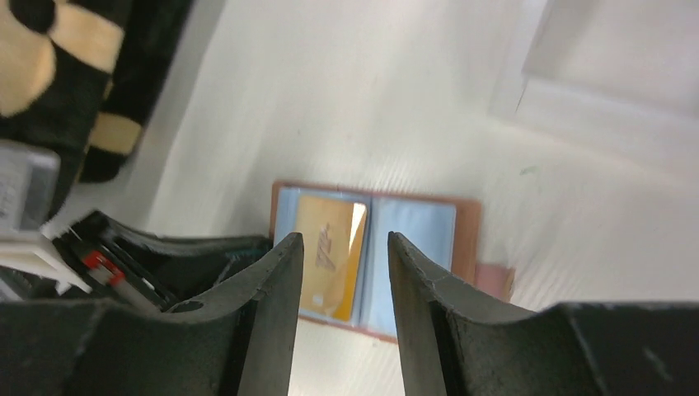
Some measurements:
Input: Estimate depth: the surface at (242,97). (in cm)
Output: 30.1
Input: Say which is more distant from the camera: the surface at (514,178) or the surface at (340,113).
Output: surface at (340,113)
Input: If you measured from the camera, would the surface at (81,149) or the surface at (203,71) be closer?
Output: surface at (81,149)
